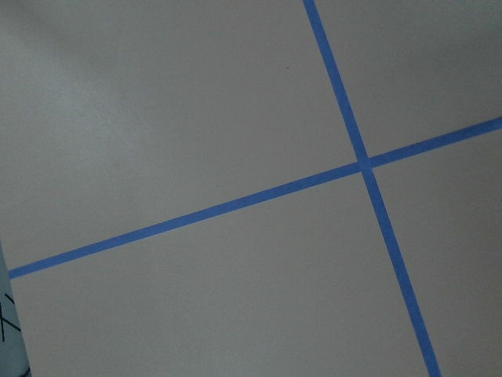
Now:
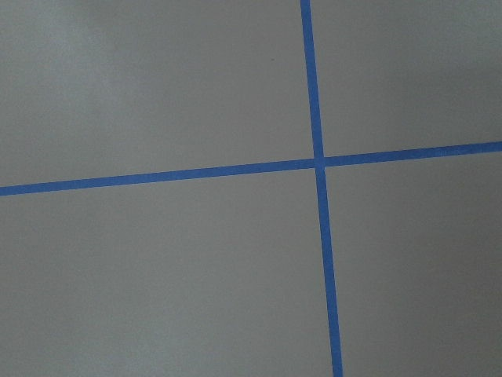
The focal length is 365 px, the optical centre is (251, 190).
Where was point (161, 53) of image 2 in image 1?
[170, 88]
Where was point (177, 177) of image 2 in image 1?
[214, 214]
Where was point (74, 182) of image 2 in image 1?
[108, 242]
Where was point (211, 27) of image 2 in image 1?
[216, 50]
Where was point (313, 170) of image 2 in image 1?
[360, 174]
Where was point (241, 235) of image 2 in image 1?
[297, 262]
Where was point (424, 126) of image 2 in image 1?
[473, 98]
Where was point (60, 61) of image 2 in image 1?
[70, 121]
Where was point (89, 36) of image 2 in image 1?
[95, 89]
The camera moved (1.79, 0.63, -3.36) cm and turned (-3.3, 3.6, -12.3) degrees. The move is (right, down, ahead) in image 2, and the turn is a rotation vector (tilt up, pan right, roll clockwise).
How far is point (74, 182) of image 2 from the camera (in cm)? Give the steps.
Match in image 1: (108, 242)
Lens distortion: small
With the camera's turn undone = (108, 242) rotated by (3.3, -3.6, 12.3) degrees = (76, 187)
Shift in y = 187 - 182 = 5 px, too small to triangulate
Depth by eye ≈ 40.1 cm
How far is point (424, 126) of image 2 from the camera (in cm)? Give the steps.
Match in image 1: (473, 98)
Lens distortion: small
With the camera's turn undone = (473, 98) rotated by (3.3, -3.6, 12.3) degrees = (461, 125)
Shift in x = 461 - 424 = 37 px
Pixels from centre = 461 - 251 = 210 px
Depth = (focal length × move right - pixels from centre × move ahead) / shift = (365 × 1.79 - 210 × (-3.36)) / 37 = (653.35 - (-705.6)) / 37 = 1358.95 / 37 = 36.7 cm
